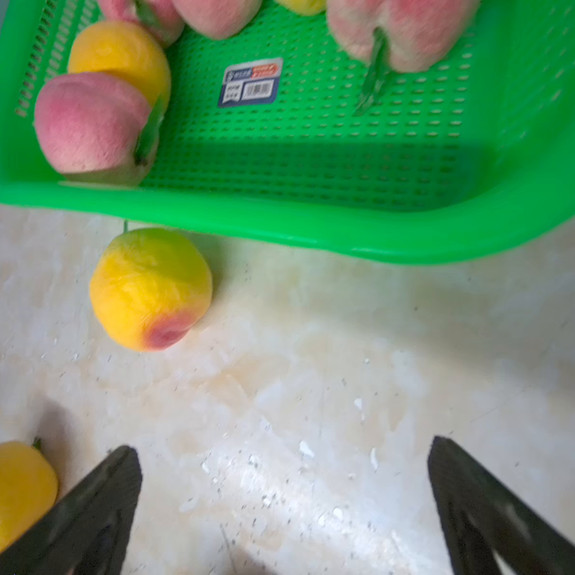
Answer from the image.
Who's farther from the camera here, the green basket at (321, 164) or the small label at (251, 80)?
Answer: small label
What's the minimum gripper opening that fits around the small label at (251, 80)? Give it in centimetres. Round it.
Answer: 4
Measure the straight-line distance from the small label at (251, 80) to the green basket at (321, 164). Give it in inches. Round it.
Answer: 4
